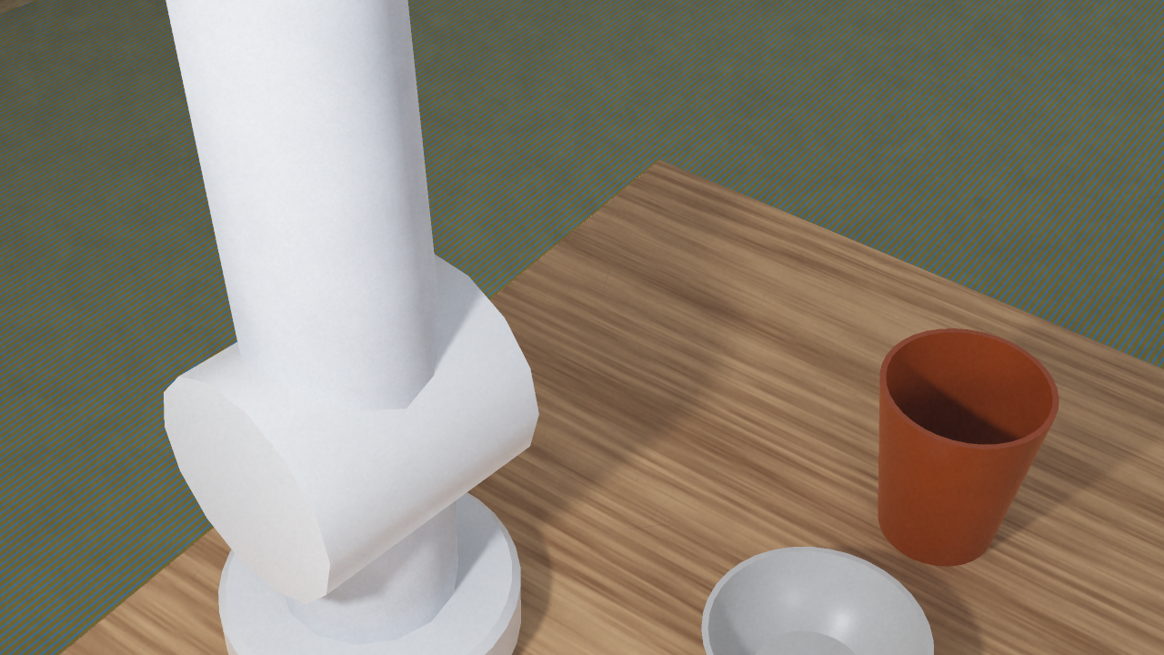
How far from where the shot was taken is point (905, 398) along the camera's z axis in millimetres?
787

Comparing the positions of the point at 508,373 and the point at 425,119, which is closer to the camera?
the point at 508,373

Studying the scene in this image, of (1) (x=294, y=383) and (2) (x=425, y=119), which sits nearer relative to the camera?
(1) (x=294, y=383)

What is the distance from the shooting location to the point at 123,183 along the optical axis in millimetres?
2552

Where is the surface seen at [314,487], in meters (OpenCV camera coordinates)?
(-0.102, 0.061, 0.593)

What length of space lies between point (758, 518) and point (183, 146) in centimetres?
202.4

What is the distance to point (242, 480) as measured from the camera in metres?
0.627

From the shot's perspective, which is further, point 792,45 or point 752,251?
point 792,45

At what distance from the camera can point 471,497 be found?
76.9 centimetres

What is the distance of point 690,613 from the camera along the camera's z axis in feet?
2.493

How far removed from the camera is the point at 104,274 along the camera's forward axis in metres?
2.373

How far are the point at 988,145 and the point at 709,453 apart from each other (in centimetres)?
197.9

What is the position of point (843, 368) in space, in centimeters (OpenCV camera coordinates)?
(15.1, 2.4, 89.6)

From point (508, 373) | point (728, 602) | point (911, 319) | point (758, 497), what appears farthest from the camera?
point (911, 319)

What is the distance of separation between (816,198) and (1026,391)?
5.938 ft

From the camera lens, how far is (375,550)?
0.632 meters

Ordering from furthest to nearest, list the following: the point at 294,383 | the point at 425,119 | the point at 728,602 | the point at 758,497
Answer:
the point at 425,119 > the point at 758,497 > the point at 728,602 > the point at 294,383

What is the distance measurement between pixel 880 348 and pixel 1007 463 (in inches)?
7.65

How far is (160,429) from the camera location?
6.962 ft

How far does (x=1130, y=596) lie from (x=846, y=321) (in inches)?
9.33

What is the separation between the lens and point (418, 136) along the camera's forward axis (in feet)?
1.889

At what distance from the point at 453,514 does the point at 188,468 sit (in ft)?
0.390

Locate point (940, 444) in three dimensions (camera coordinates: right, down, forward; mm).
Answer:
(165, 54, 718)
